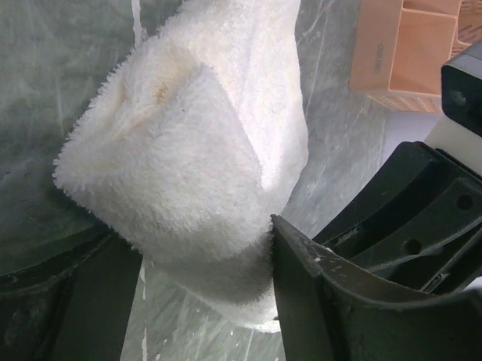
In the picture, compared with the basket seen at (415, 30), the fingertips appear lower.
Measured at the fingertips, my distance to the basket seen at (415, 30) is 38 cm.
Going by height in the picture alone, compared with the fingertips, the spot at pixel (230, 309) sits lower.
